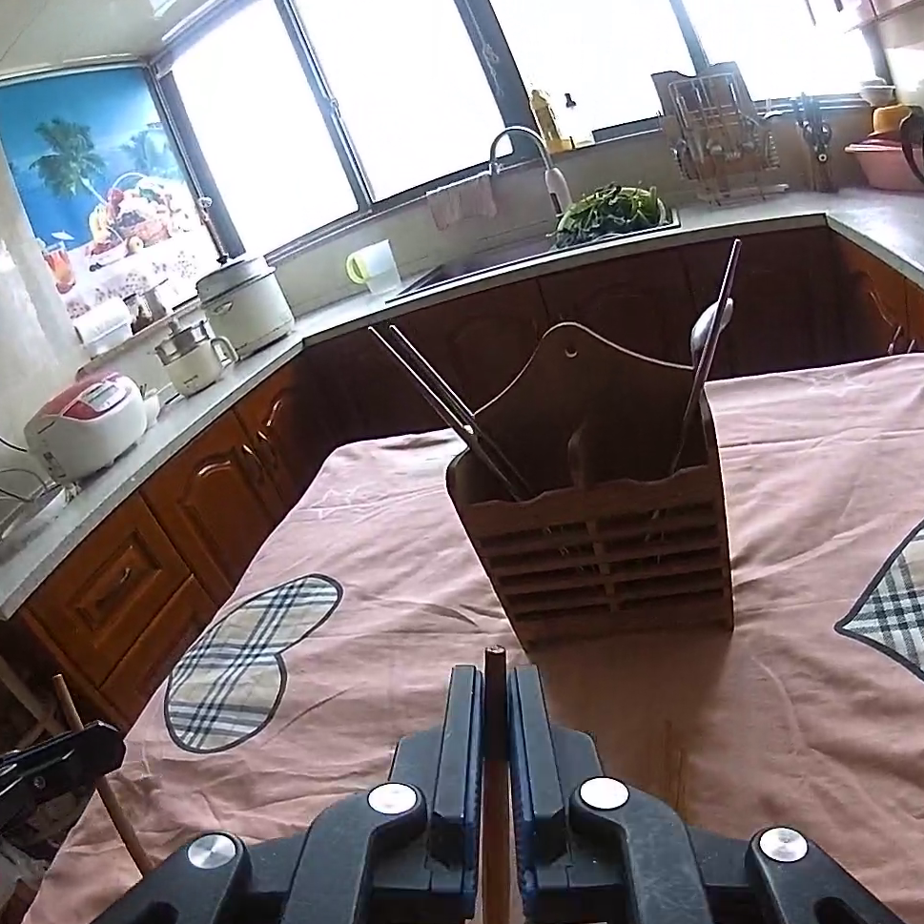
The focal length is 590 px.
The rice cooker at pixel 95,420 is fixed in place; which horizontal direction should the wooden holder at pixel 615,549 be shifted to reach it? Left
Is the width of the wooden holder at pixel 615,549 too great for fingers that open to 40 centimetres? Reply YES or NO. NO
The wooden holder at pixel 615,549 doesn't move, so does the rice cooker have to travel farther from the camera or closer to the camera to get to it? Closer
